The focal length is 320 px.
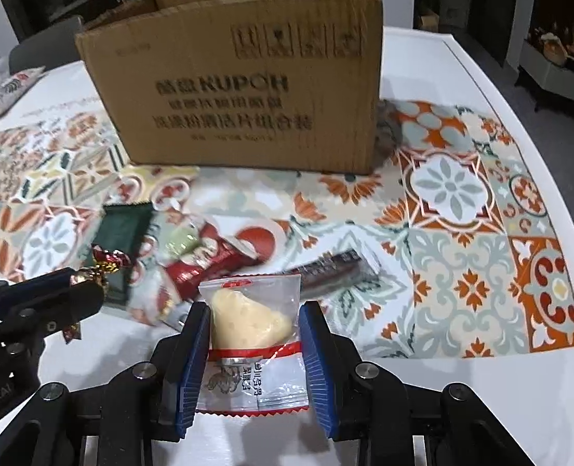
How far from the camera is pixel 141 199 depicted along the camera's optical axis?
26.9 centimetres

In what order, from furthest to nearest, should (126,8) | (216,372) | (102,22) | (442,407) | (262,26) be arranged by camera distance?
(126,8) → (102,22) → (262,26) → (216,372) → (442,407)

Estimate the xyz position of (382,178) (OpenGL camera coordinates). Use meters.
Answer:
(0.081, 0.046, -0.262)

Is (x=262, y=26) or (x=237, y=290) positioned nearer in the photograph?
(x=237, y=290)

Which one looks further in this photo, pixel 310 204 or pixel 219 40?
pixel 310 204

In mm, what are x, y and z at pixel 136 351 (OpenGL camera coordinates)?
(-98, -80, -186)

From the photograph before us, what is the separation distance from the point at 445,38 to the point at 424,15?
0.873 metres

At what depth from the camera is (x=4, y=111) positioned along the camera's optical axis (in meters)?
0.497

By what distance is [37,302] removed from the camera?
10.4 cm

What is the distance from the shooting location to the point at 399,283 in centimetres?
20.4

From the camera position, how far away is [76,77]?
0.519m

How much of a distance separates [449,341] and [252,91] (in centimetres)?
21.2

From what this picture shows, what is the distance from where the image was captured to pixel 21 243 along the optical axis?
0.249 metres

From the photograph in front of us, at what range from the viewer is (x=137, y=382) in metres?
0.065

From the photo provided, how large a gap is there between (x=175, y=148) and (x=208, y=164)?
34 mm

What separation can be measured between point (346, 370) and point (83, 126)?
0.464 metres

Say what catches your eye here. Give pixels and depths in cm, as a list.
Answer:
- pale cake (252, 324): 11.5 cm

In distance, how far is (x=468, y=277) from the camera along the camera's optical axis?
0.200 meters
